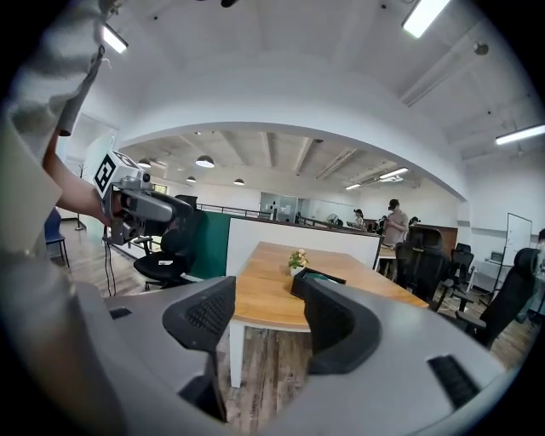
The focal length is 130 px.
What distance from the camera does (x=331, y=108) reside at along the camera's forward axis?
1.35m

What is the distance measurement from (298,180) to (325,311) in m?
6.59

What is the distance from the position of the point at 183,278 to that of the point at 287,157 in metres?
5.78

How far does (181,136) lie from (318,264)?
217.34 inches

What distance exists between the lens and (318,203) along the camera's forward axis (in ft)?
20.80

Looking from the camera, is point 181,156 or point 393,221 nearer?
point 393,221

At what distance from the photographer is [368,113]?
132.7 cm

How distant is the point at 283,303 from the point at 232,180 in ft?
21.70

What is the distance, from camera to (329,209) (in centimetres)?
633.3

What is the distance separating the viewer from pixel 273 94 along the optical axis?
1.37 meters

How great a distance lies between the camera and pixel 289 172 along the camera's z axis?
20.519 feet

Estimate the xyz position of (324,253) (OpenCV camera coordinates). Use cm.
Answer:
(52.2, 40.1, 128.2)

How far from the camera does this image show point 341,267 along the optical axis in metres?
0.90

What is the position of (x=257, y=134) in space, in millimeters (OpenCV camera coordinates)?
(-585, -2803, 4059)

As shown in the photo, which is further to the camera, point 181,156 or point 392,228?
point 181,156

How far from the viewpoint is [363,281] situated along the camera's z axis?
2.234 feet

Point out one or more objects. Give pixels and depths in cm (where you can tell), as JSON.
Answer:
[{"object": "box", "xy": [317, 278]}, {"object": "green partition", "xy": [209, 243], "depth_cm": 143.7}, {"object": "small flower pot", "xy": [296, 260], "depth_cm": 68.7}]

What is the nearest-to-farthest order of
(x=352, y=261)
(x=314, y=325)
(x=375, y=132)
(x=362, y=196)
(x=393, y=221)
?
1. (x=314, y=325)
2. (x=352, y=261)
3. (x=375, y=132)
4. (x=393, y=221)
5. (x=362, y=196)
